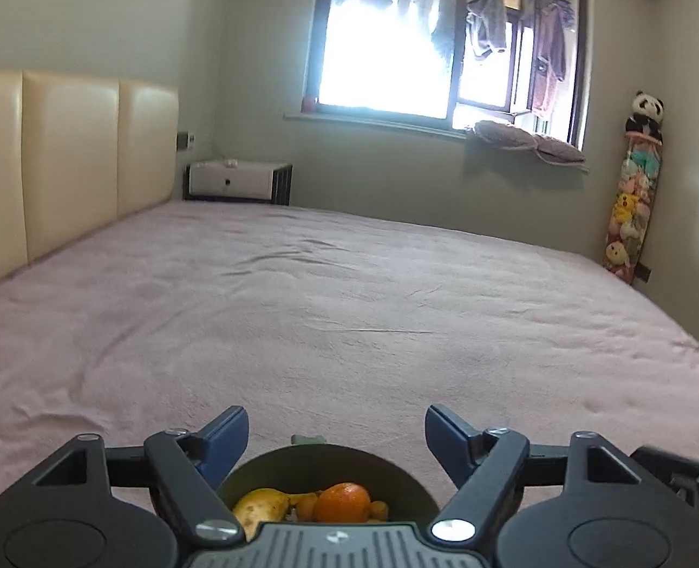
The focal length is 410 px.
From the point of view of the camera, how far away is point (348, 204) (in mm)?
2334

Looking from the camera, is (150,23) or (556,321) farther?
(150,23)

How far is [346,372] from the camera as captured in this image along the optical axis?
0.60 m

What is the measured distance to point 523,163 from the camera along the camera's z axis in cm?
219.3

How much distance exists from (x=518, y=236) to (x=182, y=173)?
195.8 centimetres

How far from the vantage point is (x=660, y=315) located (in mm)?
1040

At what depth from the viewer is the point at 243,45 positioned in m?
2.07

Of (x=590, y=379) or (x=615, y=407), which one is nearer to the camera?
(x=615, y=407)

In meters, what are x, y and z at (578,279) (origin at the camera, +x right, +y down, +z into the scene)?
(0.790, -0.030, 1.236)

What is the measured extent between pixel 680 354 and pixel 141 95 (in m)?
1.90

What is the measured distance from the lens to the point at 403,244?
131.7cm

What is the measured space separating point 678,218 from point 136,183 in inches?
108.03

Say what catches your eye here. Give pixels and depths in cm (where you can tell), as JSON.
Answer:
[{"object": "pink bedsheet", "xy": [334, 307], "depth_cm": 81.7}, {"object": "yellow fruit", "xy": [260, 504], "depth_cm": 29.3}, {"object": "white nightstand", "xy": [236, 179], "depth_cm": 193.9}, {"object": "cream headboard", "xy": [36, 165], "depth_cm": 79.3}, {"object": "dark green bowl", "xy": [391, 461]}]

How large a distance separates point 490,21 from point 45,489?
3452 mm

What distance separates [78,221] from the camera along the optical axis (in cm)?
102.7

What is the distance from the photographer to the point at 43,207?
855 mm

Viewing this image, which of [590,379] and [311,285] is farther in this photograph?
[311,285]

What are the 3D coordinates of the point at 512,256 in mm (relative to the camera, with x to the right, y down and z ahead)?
(581, -105, 1360)
